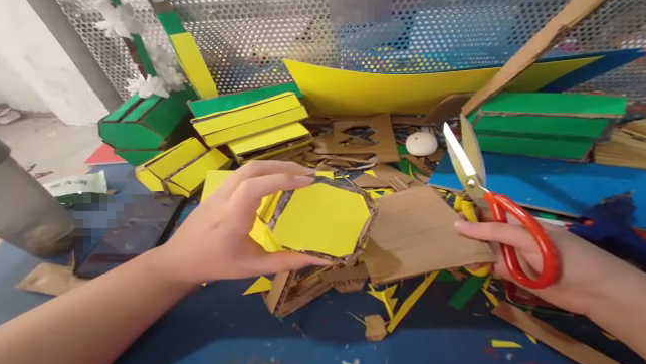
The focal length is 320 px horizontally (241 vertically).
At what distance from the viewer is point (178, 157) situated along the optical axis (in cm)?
46.0

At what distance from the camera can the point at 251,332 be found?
0.956 ft

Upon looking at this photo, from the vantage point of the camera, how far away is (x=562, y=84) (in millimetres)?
483

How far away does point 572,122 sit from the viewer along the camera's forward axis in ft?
1.379

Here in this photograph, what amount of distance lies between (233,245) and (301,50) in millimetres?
781

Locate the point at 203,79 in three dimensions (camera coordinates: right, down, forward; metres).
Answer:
(-0.201, -0.227, 0.523)

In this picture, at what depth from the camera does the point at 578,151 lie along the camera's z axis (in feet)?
1.512

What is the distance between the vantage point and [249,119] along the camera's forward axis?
485 mm

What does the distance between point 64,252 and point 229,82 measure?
0.581 meters

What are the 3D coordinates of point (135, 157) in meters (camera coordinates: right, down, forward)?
(-0.304, -0.052, 0.499)

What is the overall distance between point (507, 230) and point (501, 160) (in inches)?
11.02

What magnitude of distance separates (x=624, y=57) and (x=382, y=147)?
0.318 m

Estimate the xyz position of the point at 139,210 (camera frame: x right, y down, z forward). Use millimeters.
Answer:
(-275, 57, 460)

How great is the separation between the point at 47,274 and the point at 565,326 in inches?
20.96

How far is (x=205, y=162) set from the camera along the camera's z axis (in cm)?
47.8

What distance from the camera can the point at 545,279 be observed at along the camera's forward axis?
249 millimetres

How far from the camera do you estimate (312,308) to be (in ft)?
1.014
